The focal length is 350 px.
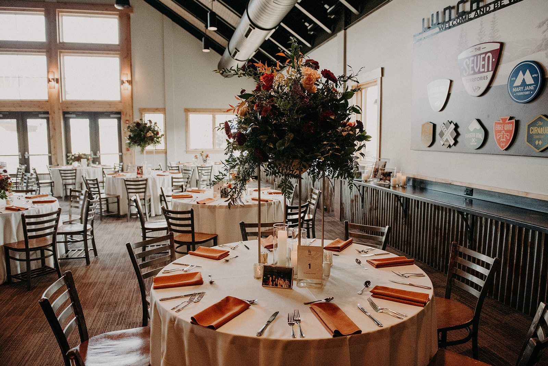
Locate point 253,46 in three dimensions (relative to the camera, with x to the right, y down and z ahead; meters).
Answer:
(-0.40, -2.70, 6.98)

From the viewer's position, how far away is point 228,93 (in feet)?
41.6

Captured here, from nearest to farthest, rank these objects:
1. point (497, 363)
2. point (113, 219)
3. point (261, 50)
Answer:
point (497, 363) → point (113, 219) → point (261, 50)

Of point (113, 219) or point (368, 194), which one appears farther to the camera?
point (113, 219)

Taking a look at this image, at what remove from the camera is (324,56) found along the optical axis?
7.94 metres

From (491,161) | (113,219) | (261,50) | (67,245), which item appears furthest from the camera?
(261,50)

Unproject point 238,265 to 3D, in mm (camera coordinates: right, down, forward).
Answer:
(-220, 508, 2168)

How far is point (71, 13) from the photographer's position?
11633mm

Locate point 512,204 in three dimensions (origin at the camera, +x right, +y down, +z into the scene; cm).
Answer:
(234, 21, 347)

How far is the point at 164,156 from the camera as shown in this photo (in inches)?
490

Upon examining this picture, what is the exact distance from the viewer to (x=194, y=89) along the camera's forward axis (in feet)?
40.7

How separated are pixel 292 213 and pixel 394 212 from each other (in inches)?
64.6

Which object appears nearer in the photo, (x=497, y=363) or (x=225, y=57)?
(x=497, y=363)

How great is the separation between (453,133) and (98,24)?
12039mm

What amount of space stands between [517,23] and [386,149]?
8.97 ft

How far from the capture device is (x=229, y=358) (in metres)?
1.43

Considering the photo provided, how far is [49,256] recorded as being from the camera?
4.14 meters

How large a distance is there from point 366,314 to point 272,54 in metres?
9.81

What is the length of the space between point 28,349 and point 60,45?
1172cm

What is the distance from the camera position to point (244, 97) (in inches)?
74.1

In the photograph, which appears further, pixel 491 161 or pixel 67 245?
pixel 67 245

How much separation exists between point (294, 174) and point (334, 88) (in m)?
0.50

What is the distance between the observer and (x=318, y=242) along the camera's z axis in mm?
2604
